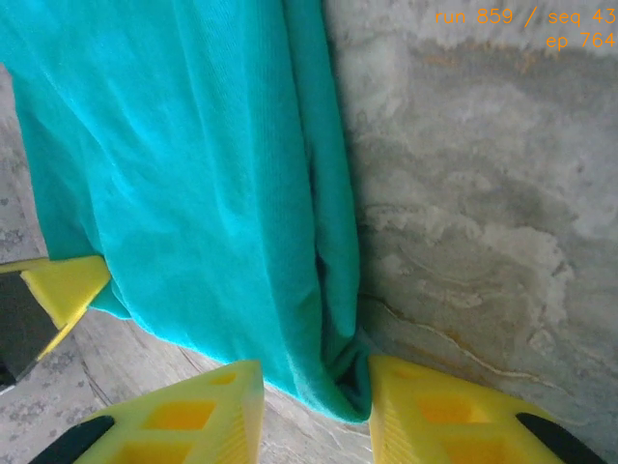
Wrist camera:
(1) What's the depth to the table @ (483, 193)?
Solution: About 2.5 inches.
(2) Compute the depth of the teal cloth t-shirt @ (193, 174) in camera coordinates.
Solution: Approximately 4.8 inches.
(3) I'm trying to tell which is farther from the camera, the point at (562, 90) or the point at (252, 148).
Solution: I'd go with the point at (252, 148).
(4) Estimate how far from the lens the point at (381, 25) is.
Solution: The depth is 2.6 inches.
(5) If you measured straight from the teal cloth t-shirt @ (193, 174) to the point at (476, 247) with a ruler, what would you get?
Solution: I get 3.5 inches.
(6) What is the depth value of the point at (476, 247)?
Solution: Approximately 2.7 inches.
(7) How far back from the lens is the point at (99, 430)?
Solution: Its depth is about 2.4 inches.
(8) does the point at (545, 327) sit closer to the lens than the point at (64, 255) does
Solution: yes
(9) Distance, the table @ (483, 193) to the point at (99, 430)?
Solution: Around 2.9 inches.
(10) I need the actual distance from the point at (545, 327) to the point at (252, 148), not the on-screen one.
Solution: Looks like 2.6 inches.
